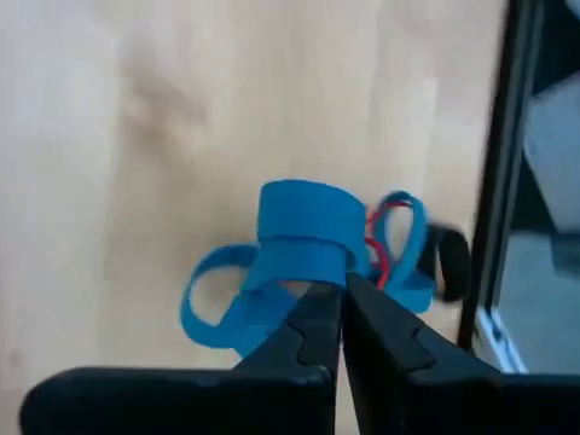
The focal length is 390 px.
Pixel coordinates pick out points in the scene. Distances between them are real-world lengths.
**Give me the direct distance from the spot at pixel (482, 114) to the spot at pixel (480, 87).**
1.8 centimetres.

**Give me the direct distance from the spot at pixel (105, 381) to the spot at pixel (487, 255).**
29.6 centimetres.

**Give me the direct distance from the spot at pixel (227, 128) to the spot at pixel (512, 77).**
20.2 centimetres.

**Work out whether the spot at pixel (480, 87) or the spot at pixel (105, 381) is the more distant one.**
The spot at pixel (480, 87).

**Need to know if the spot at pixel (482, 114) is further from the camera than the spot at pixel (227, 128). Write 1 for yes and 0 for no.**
1

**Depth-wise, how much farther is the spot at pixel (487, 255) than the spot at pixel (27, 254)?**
8.5 centimetres.

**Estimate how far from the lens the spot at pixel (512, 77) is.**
27.0 centimetres.

